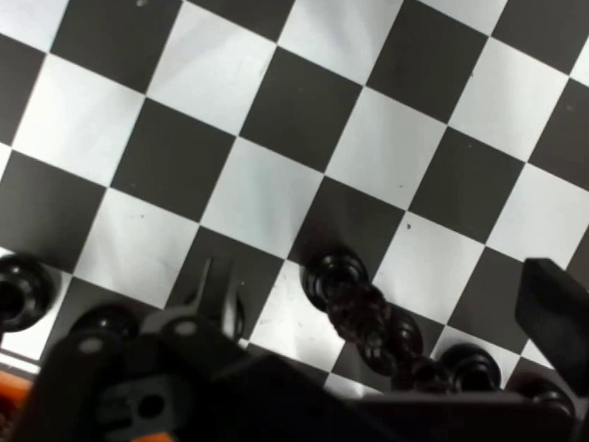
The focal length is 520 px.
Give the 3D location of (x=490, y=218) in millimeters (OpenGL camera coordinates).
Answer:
(86, 1, -231)

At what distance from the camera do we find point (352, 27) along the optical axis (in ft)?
0.687

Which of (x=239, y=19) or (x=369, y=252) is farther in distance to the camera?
(x=369, y=252)

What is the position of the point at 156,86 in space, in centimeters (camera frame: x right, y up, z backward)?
(-5.5, 5.3, -20.4)

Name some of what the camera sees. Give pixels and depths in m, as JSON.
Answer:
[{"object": "chess board", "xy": [289, 190], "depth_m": 0.217}]

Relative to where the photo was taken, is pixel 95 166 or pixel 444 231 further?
pixel 444 231

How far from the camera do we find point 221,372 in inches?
3.67

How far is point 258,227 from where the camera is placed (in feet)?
0.717

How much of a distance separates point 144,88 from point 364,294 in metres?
0.117

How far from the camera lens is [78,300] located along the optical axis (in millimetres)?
214

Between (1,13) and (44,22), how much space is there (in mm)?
15

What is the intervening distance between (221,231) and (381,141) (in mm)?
77

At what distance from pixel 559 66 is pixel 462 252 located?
8.9 centimetres

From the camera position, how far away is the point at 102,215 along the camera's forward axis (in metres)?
0.210

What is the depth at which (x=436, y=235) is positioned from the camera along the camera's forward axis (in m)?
0.229

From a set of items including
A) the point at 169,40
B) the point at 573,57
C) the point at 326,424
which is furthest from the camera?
the point at 573,57

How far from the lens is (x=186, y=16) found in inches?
7.91

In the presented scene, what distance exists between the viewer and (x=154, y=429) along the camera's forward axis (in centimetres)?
11.3
